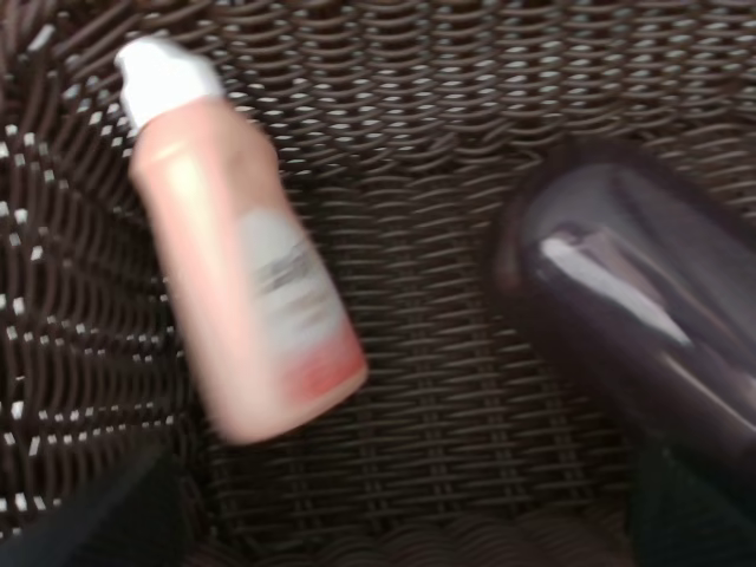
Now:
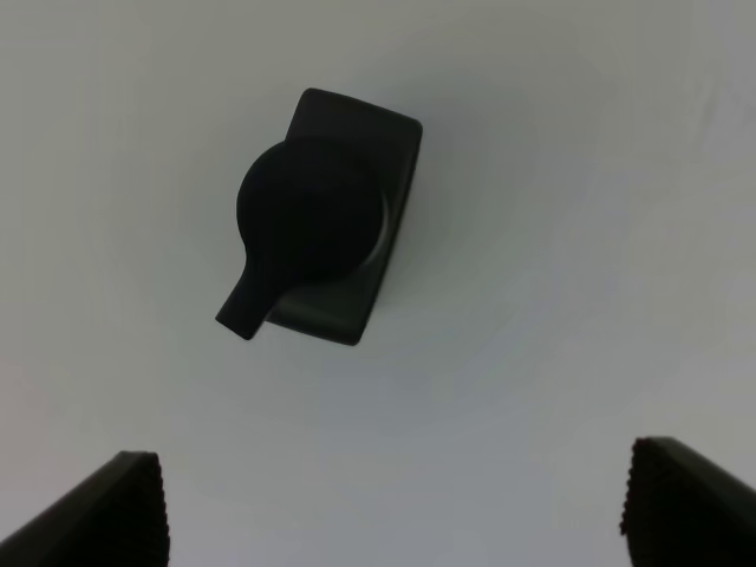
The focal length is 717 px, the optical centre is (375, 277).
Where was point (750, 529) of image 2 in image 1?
on the gripper
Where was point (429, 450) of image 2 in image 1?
out of view
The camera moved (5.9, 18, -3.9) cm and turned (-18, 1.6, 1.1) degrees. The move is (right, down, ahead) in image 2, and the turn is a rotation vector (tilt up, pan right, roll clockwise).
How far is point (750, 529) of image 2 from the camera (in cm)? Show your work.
Same point in image 1: it moves with the camera, so can't triangulate
Estimated depth ≈ 8.7 cm
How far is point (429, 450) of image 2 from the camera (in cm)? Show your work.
Same point in image 1: out of view, so can't triangulate
Estimated depth ≈ 28.3 cm
